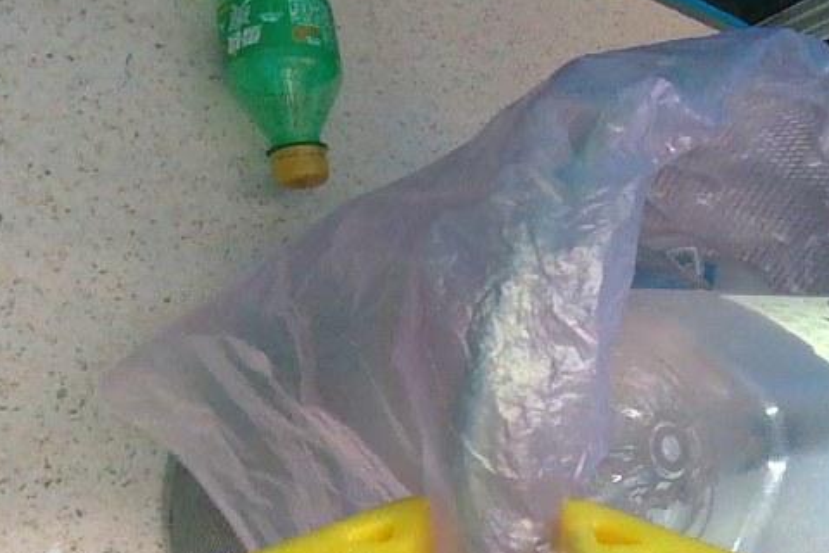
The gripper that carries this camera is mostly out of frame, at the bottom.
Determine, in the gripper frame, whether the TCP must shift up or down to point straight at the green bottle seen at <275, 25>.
Move the gripper up.
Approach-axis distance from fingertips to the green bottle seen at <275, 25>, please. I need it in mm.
I'd say 288 millimeters.
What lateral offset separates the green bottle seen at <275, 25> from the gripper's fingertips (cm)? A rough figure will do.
Something like 11 centimeters to the left.
